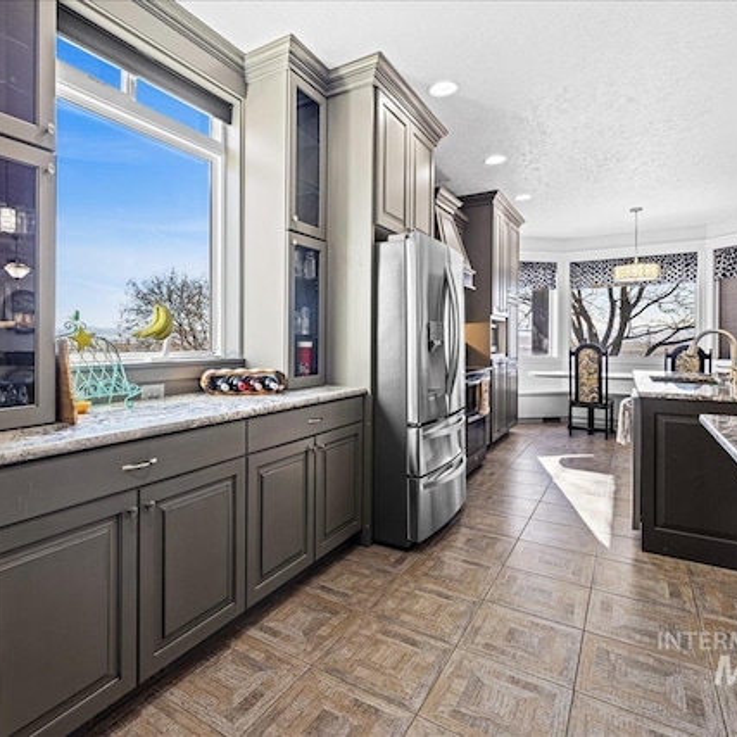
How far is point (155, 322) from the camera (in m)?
2.406
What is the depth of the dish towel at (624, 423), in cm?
378.9
